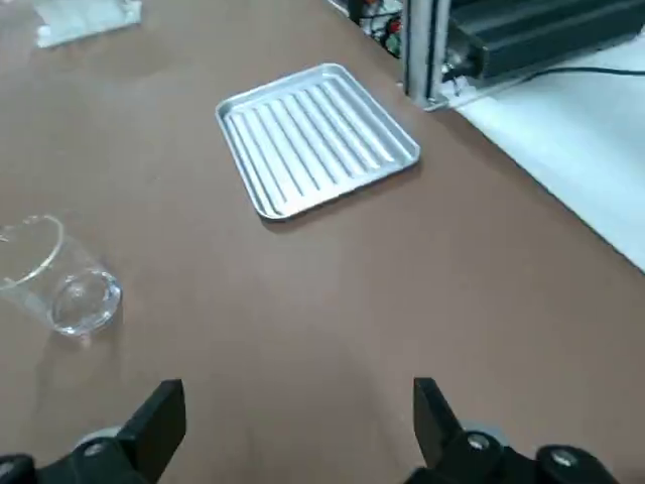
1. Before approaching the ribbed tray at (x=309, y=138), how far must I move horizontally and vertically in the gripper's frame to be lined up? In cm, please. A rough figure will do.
1 centimetre to the left, 15 centimetres up.
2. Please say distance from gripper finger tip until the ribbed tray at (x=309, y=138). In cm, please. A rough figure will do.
39 centimetres.
